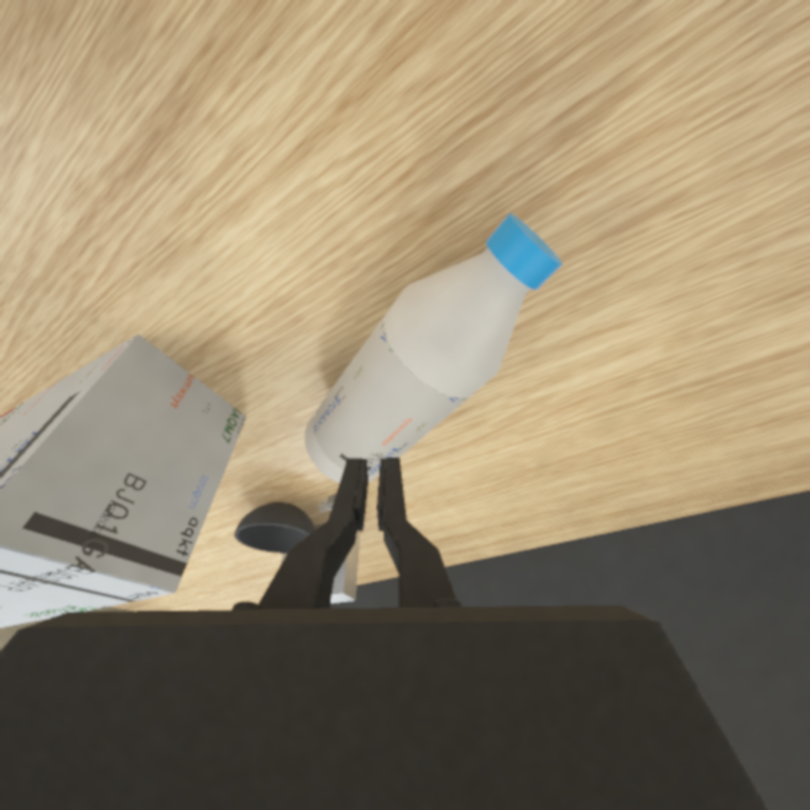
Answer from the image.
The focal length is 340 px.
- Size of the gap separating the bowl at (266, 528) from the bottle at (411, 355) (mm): 150
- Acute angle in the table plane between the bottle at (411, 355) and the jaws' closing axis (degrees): 56
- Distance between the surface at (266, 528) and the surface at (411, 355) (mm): 332
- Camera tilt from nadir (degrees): 47
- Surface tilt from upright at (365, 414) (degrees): 55
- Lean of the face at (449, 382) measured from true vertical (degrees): 88
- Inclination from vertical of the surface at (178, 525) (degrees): 0
